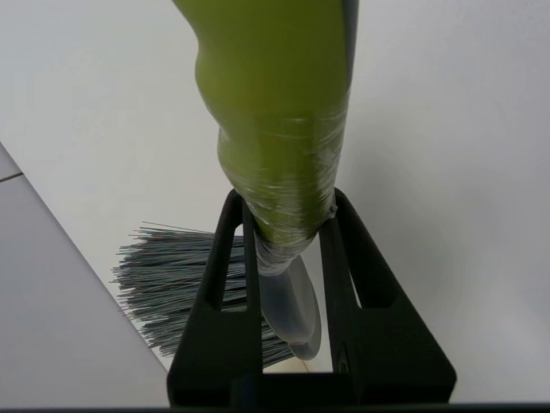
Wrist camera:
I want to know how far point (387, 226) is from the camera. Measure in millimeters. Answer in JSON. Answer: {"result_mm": 267}
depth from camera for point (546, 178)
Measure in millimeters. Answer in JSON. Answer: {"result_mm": 210}
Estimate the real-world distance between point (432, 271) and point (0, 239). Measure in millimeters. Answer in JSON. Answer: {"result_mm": 447}
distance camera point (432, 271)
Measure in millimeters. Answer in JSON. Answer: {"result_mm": 266}
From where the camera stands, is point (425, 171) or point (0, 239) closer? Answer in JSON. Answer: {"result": "point (425, 171)"}
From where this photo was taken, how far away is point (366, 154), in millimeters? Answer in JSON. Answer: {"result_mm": 250}
